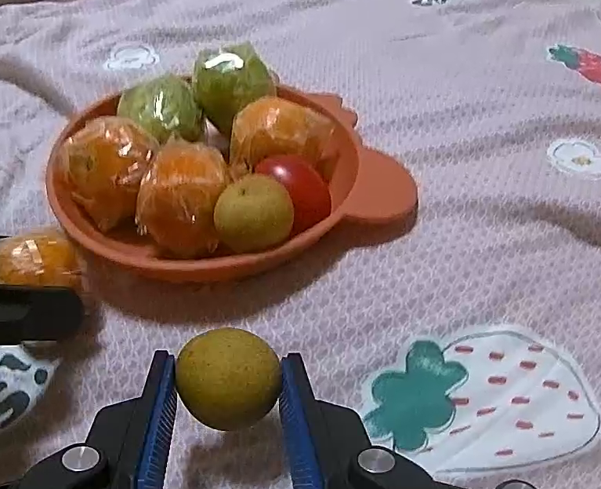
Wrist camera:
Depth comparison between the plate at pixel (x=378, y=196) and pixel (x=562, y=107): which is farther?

pixel (x=562, y=107)

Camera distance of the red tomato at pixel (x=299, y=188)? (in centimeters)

16.6

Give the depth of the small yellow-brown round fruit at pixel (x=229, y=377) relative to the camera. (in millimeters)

108

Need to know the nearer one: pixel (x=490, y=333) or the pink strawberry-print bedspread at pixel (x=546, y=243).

pixel (x=490, y=333)

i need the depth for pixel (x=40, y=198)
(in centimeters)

19.8

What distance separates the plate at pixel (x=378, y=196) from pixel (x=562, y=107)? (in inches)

5.7

